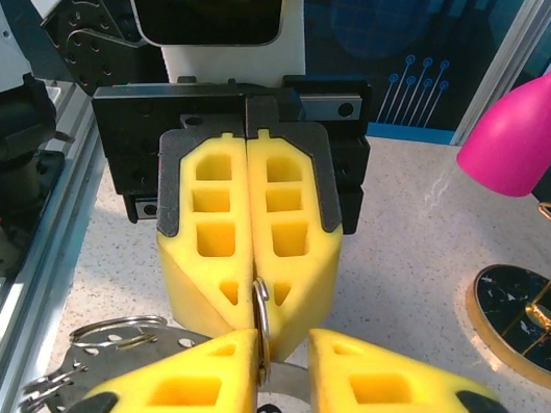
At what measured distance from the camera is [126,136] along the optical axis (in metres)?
0.143

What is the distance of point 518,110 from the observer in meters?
0.369

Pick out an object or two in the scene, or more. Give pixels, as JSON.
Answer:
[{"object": "keyring", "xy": [261, 319]}]

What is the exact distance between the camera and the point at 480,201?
65.8 cm

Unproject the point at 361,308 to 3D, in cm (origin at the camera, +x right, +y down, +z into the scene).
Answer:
(9.3, 10.9, 43.9)

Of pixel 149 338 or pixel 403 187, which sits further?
pixel 403 187

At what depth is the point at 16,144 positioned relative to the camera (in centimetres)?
36.7

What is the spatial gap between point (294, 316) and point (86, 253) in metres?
0.378

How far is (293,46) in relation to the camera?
15.2cm

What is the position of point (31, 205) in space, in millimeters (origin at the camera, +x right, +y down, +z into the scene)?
(-259, -1, 431)

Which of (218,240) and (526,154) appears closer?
(218,240)

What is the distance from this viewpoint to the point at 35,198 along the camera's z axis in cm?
43.5

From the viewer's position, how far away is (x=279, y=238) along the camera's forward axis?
11.4cm

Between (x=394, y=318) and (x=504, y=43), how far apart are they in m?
0.605

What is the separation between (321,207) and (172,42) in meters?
0.068

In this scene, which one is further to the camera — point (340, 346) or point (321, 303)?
point (321, 303)

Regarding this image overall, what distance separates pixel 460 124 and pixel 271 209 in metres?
0.858

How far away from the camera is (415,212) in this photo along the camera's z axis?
0.597 metres
